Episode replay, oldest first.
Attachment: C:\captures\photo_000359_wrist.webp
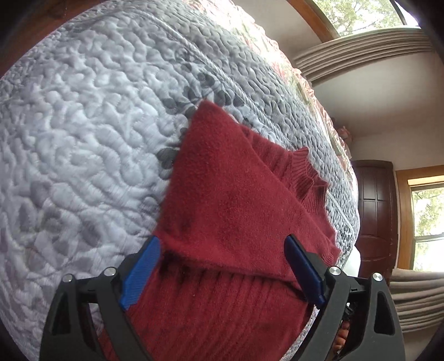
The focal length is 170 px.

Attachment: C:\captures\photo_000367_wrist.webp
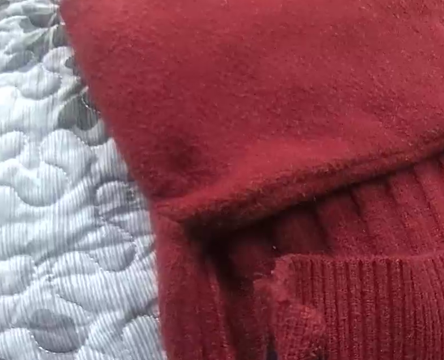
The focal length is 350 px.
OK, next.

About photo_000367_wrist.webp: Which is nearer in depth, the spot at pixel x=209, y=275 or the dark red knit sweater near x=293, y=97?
Comparing how far the spot at pixel x=209, y=275 and the dark red knit sweater near x=293, y=97 are from the camera, the nearer is the spot at pixel x=209, y=275.
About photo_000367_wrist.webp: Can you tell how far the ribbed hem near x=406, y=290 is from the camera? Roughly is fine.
The estimated depth of the ribbed hem near x=406, y=290 from the camera is 5 in.
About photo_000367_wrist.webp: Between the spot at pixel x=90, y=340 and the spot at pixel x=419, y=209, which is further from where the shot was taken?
Of the spot at pixel x=419, y=209 and the spot at pixel x=90, y=340, the camera is farther from the spot at pixel x=419, y=209.
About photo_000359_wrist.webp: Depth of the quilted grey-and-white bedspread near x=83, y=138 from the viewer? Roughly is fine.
The camera is separated from the quilted grey-and-white bedspread near x=83, y=138 by 4 in.
